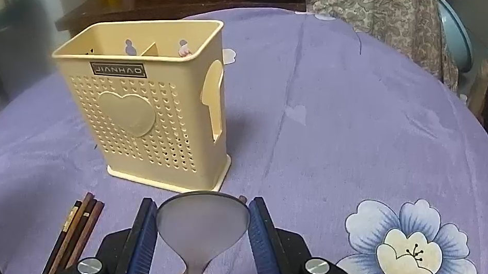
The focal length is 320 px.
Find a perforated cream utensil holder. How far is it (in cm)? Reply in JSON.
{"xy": [150, 98], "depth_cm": 24.5}
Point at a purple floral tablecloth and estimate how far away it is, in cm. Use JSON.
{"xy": [357, 113], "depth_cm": 36.9}
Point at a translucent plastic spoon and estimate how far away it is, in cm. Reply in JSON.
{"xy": [202, 222], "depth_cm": 12.0}
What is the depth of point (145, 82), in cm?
23.6
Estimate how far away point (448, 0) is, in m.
0.945
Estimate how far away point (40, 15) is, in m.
1.017
